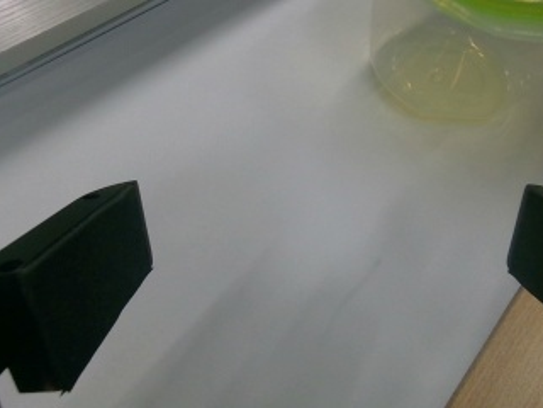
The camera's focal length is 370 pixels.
Q1. Seen from the camera, which is farther off, the container or the surface at (491,198)?
A1. the container

Q2. Can you tell how far the surface at (179,260) is from the camera?
A2. around 14.0 centimeters

Q3. What's the depth of the surface at (419,301) in this frame?
A3. around 12.8 centimeters

